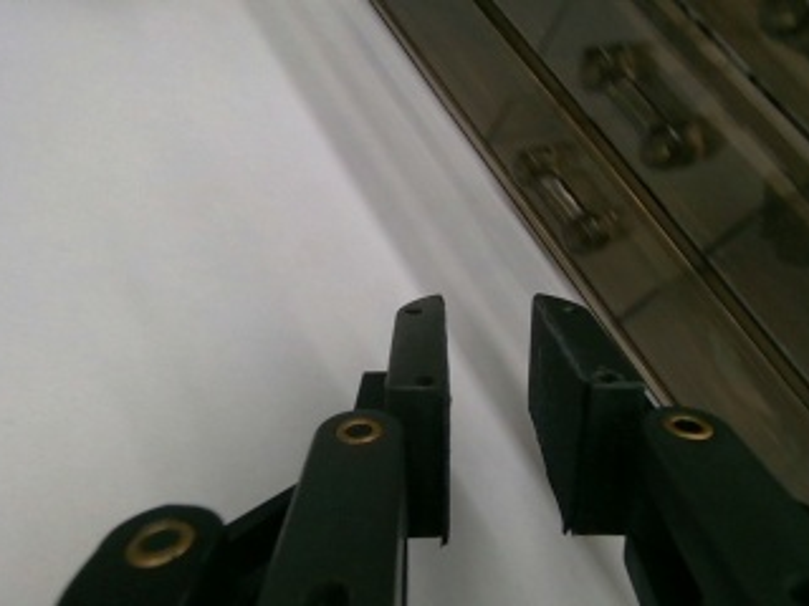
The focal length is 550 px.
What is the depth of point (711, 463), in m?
0.063
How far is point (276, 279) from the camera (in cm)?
13.2
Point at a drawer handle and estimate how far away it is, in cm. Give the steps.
Location: (618, 66)
Endpoints: (597, 49), (688, 161)
Size in the image = √((688 − 597)² + (161 − 49)²) = 144 px
Real size ≈ 3.3 cm
Distance from the camera = focal length × real size / size in the image = 550 × 3.3 / 144 = 12.6 cm
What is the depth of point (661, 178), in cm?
13.3
